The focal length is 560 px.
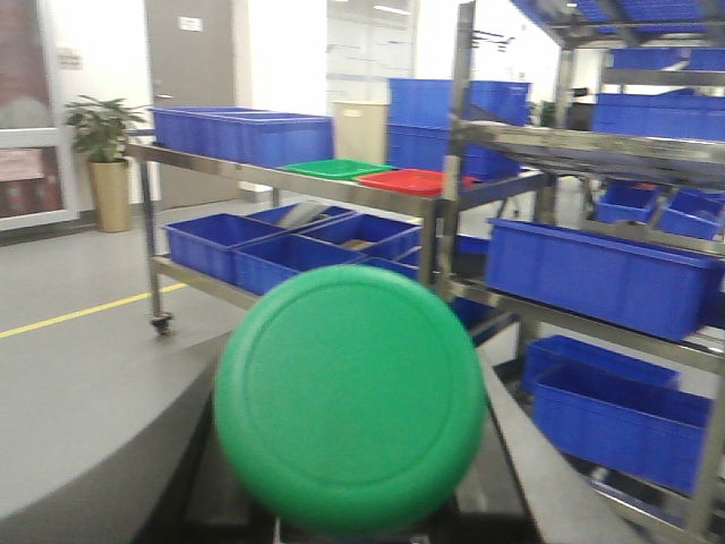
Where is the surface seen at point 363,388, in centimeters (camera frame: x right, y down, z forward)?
(0.2, 1.8, 7.2)

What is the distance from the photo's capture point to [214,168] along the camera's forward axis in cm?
202.6

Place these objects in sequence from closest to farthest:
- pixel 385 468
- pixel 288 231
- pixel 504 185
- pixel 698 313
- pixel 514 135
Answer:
pixel 385 468
pixel 698 313
pixel 514 135
pixel 504 185
pixel 288 231

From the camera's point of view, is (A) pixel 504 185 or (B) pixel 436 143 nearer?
(A) pixel 504 185

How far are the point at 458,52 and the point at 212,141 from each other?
1095 millimetres

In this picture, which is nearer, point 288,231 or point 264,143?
point 264,143

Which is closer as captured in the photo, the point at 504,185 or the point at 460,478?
the point at 460,478

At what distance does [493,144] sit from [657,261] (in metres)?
0.453

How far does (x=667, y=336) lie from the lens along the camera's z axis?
113.6 cm

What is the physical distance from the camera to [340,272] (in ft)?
0.275

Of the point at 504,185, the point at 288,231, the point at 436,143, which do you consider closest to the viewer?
the point at 504,185

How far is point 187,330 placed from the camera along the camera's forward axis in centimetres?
266.7

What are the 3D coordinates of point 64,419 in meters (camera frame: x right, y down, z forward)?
(-0.978, 0.592, 1.946)

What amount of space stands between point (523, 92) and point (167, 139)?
4.519ft

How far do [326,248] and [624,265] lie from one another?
4.096ft

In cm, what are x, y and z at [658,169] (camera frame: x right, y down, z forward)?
(73.4, -18.6, 133.6)

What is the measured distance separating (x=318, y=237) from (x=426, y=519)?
2389 millimetres

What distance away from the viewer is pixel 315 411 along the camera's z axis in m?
0.071

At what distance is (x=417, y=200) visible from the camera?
147.9cm

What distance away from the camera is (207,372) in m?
0.097

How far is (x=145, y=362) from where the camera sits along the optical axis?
235.7cm

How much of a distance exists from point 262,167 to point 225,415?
6.257 feet

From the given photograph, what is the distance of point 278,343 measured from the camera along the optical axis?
0.076 meters
